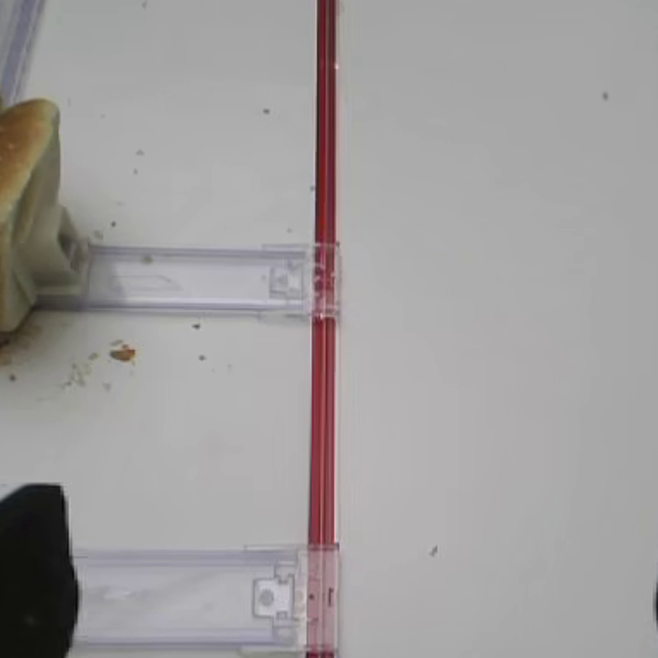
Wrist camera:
from the fingertips, is the red strip at (322, 383) under 0.42 meters away
A) Yes
B) No
A) Yes
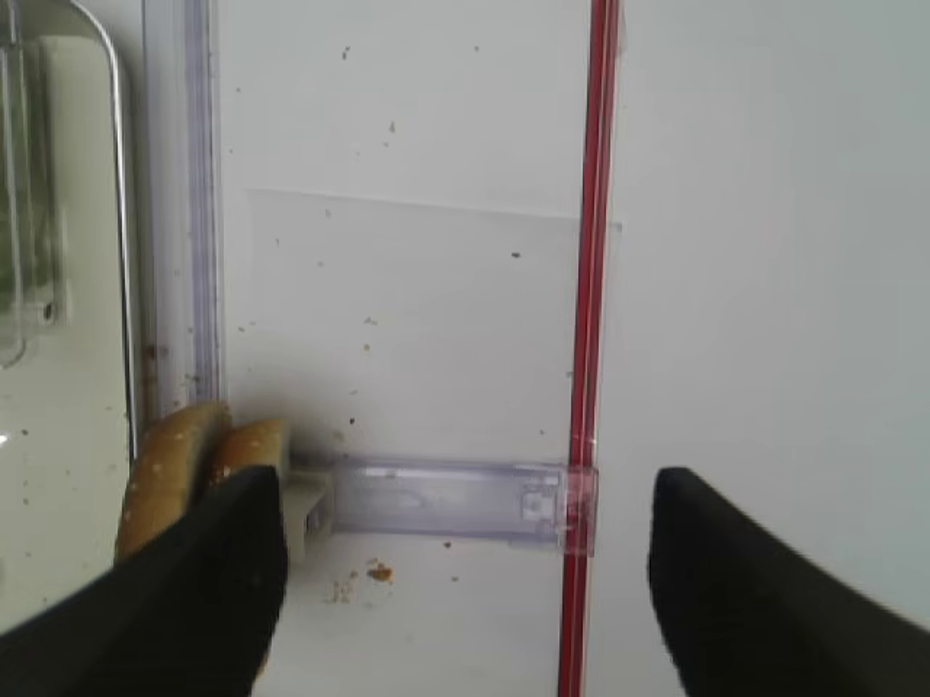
from the fingertips, is the red strip at (576, 574) under 0.42 meters away
A) Yes
B) No
A) Yes
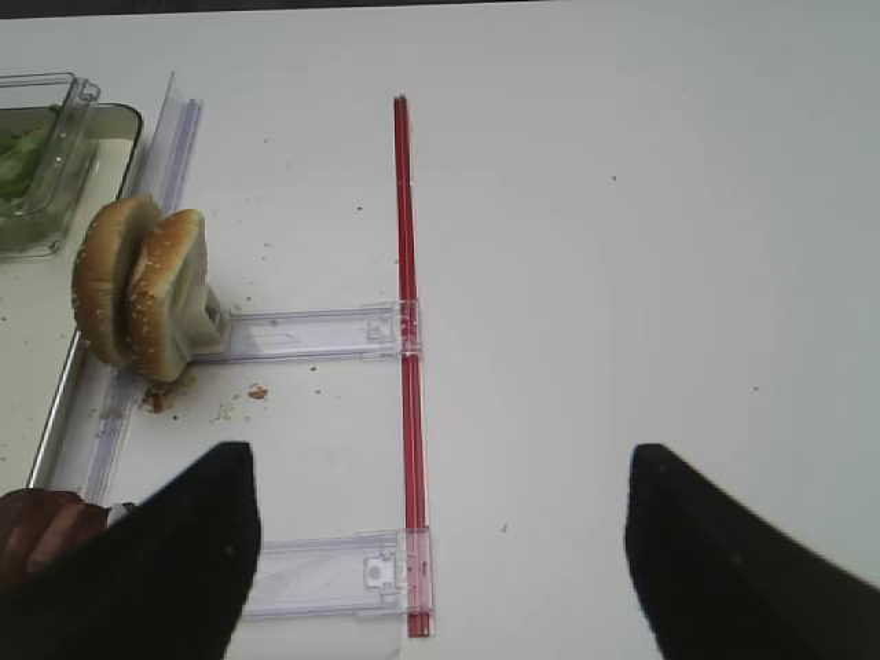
from the fingertips, is the red strip at (414, 453) under 0.2 meters away
A) No
B) Yes
A) No
